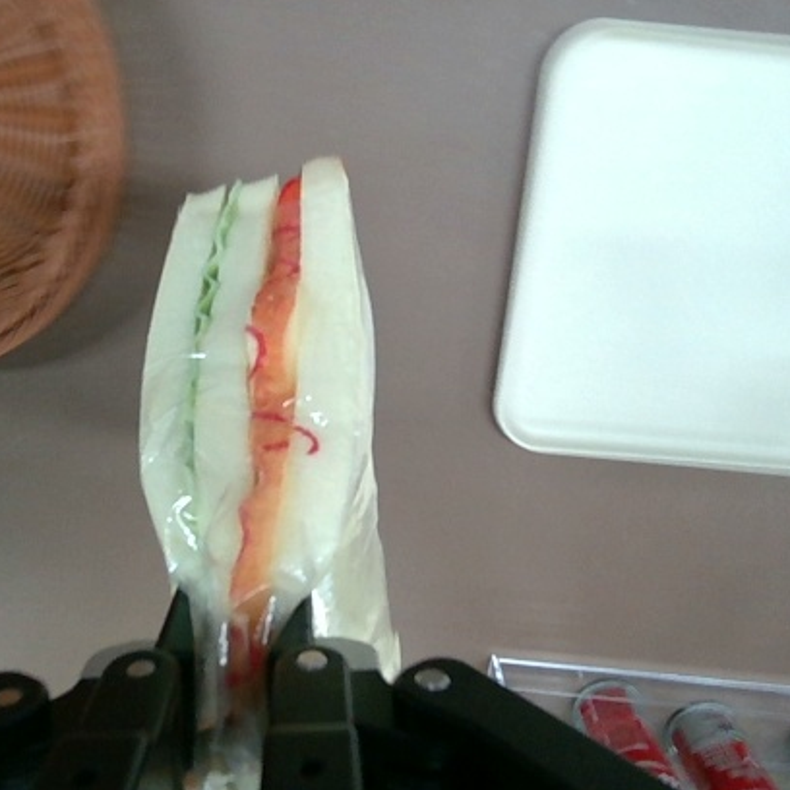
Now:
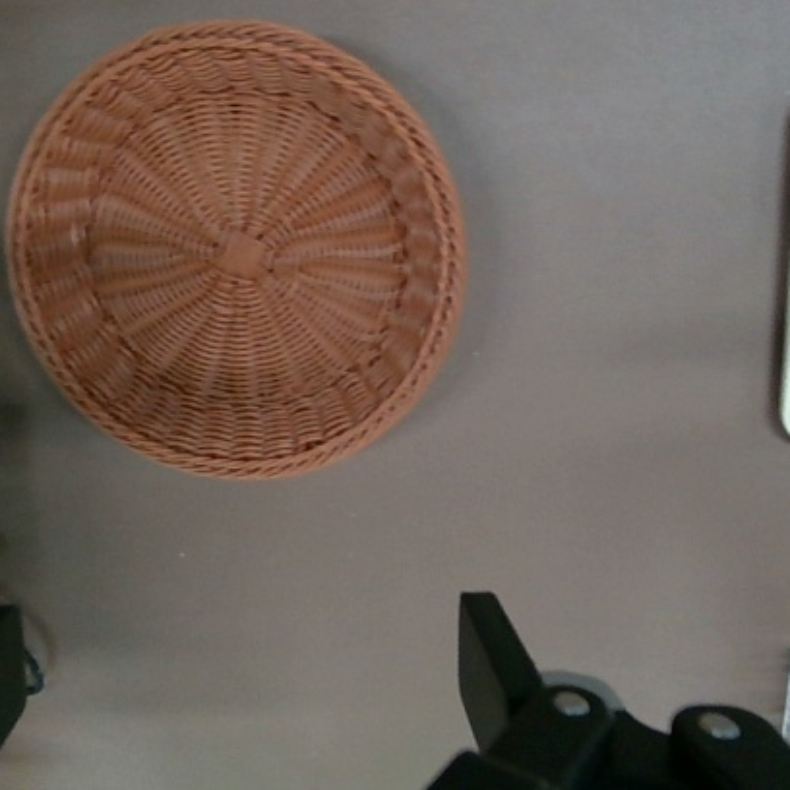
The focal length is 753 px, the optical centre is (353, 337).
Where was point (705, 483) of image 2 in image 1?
[408, 466]
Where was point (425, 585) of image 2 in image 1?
[92, 530]
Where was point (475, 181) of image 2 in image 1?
[172, 74]
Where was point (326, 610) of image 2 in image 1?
out of view
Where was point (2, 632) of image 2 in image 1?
on the gripper
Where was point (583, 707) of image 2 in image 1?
on the gripper
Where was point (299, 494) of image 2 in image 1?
out of view
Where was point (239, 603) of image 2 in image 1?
out of view
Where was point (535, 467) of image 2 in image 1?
hidden
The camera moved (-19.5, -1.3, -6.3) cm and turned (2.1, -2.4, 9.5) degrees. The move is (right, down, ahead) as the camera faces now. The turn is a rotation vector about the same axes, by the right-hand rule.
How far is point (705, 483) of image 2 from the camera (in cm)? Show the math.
Match in image 1: (408, 466)
Lens distortion: small
With the camera's turn undone = (408, 466) rotated by (-2.1, 2.4, -9.5) degrees = (463, 481)
Disparity in x = 463 - 705 = -242 px
Pixels from centre = 463 - 353 = 110 px
Depth = (focal length · move right - pixels from centre · move ahead) / disparity = (753 · (-19.5) - 110 · (-6.3)) / (-242) = (-14683.5 - (-693)) / (-242) = -13990.5 / (-242) = 57.8 cm
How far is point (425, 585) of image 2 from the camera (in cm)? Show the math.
Match in image 1: (92, 530)
Lens distortion: small
With the camera's turn undone = (92, 530) rotated by (-2.1, 2.4, -9.5) degrees = (161, 595)
Disparity in x = 161 - 425 = -264 px
Pixels from centre = 161 - 353 = -192 px
Depth = (focal length · move right - pixels from centre · move ahead) / disparity = (753 · (-19.5) - (-192) · (-6.3)) / (-264) = (-14683.5 - 1209.6) / (-264) = -15893.1 / (-264) = 60.2 cm
